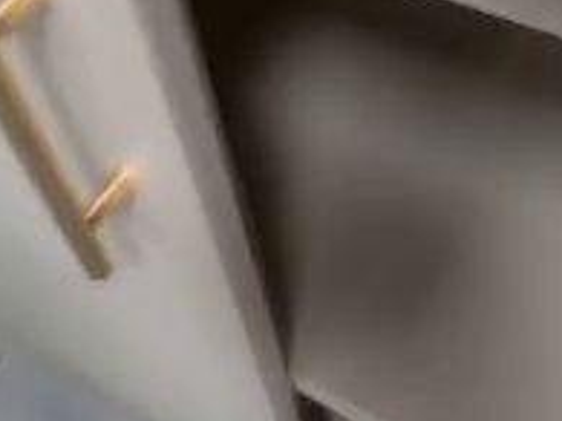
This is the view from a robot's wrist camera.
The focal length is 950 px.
How much farther off is the point at (384, 338) than the point at (154, 191)?
Options: 391 millimeters | 223 millimeters | 127 millimeters
127 millimeters
Is the point at (364, 408) more remote from the camera than the point at (59, 408)?
Options: No | Yes
No
between the point at (560, 307) and the point at (27, 87) which is further from camera
Options: the point at (560, 307) | the point at (27, 87)
the point at (560, 307)
please estimate depth for the point at (234, 284)
Options: 619 millimeters | 402 millimeters
402 millimeters
